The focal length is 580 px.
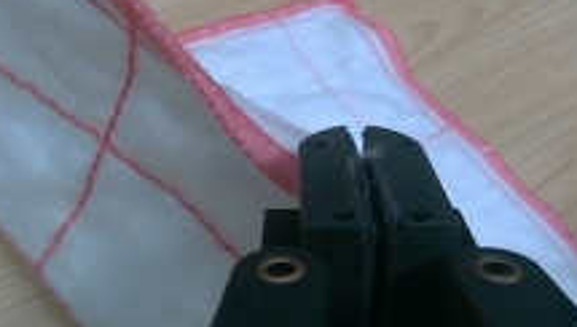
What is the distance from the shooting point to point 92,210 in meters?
0.17

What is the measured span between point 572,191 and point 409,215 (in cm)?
19.1

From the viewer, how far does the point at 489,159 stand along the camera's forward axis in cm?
24.1

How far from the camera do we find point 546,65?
29.0 cm

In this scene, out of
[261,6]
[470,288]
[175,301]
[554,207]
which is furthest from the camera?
[261,6]

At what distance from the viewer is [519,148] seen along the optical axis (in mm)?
251

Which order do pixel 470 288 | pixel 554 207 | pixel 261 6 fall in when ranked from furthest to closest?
pixel 261 6 > pixel 554 207 > pixel 470 288

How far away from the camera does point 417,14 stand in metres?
0.29

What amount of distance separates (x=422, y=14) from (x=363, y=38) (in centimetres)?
5.0

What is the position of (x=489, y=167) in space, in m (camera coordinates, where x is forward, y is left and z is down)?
(0.239, -0.083, 0.002)

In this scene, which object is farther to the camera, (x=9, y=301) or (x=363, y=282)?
(x=9, y=301)

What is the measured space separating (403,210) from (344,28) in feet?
0.64

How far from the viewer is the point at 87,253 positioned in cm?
16.5

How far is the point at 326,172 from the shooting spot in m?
0.10

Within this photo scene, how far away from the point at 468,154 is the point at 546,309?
0.602 ft

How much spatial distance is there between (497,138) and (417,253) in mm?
188

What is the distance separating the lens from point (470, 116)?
0.837 ft

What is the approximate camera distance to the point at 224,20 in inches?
10.00

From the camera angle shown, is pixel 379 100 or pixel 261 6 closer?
pixel 379 100

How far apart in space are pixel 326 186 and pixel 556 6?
293 millimetres

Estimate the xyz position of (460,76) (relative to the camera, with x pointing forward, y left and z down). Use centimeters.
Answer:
(27.0, -8.0, -4.1)

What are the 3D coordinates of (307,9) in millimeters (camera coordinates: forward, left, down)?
(269, -9, -72)
